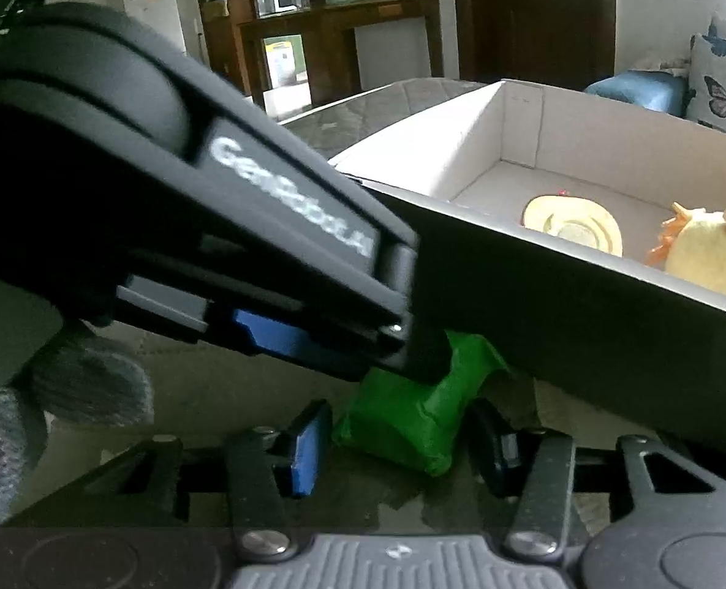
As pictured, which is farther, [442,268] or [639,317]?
[442,268]

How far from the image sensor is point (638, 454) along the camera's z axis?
0.243 feet

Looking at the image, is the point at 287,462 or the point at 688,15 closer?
the point at 287,462

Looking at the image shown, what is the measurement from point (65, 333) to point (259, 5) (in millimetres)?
4671

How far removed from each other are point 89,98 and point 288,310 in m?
0.060

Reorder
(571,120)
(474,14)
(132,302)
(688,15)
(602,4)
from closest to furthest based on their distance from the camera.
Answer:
(132,302)
(571,120)
(688,15)
(602,4)
(474,14)

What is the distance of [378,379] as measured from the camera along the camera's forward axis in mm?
156

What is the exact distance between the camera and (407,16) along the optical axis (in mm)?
2002

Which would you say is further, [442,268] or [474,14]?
[474,14]

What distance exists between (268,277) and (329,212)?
0.015m

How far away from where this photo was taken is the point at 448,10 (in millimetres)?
2046

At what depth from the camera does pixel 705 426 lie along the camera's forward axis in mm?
122

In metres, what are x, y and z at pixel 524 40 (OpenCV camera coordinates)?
(0.815, -1.335, 2.001)

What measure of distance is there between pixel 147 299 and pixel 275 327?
4.1 cm

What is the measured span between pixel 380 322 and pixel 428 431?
66 mm

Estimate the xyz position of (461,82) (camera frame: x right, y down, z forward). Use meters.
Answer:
(0.137, -0.308, 0.600)

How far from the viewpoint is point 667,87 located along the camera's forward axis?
3.454 ft

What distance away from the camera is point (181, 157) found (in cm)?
5.6

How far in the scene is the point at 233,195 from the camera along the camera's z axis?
58 millimetres

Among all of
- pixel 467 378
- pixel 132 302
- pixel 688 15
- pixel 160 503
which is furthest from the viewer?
pixel 688 15

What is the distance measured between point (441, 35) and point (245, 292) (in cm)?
255.3

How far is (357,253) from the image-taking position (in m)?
0.080

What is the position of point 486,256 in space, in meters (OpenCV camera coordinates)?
(0.040, -0.012, 0.146)
